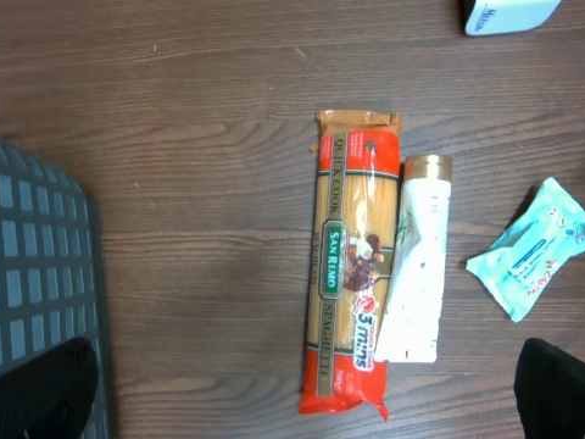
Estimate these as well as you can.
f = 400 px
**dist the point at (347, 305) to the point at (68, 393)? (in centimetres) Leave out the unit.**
33.1

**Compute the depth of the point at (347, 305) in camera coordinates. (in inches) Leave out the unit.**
15.5

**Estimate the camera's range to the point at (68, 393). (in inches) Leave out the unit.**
3.3

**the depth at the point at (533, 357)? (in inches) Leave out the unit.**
3.3

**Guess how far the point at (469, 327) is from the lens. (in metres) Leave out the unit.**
0.420

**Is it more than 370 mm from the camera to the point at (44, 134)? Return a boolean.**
true

